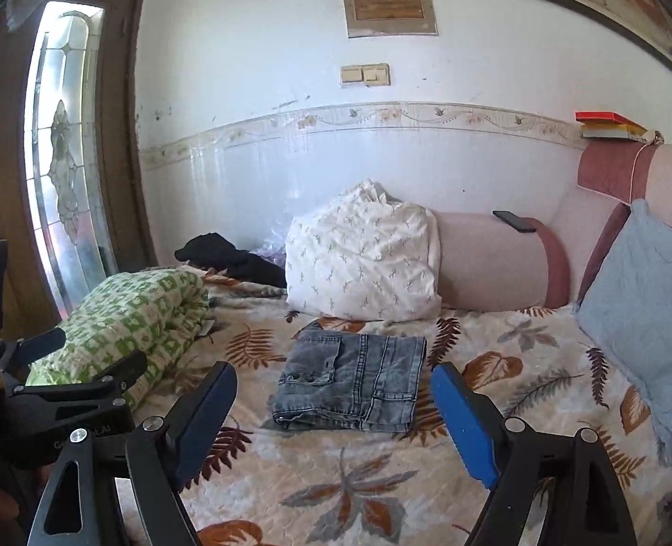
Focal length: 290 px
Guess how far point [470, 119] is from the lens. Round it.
81 cm
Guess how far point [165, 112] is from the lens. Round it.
103 cm
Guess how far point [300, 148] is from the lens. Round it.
99 cm
